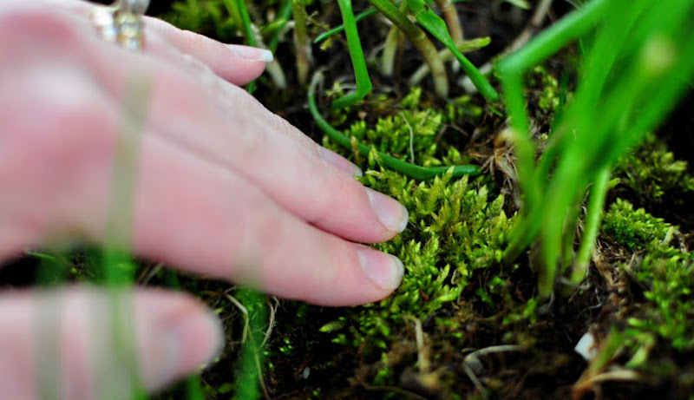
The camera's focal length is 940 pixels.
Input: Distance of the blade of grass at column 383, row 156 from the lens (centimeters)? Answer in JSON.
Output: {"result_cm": 27.0}
